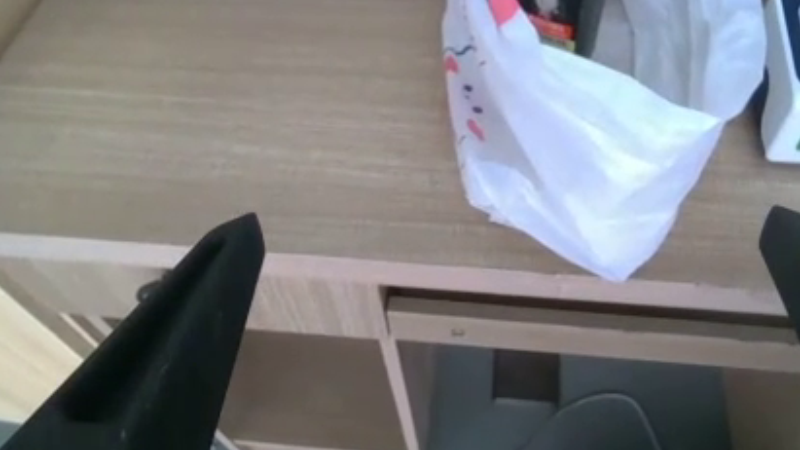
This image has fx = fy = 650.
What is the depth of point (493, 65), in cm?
34.2
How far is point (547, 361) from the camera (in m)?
1.045
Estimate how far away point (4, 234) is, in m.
0.390
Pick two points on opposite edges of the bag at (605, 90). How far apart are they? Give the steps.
Real size ≈ 17.9 cm
Edges: (448, 90), (754, 90)
Size in pixels = 754 − 448 = 306 px
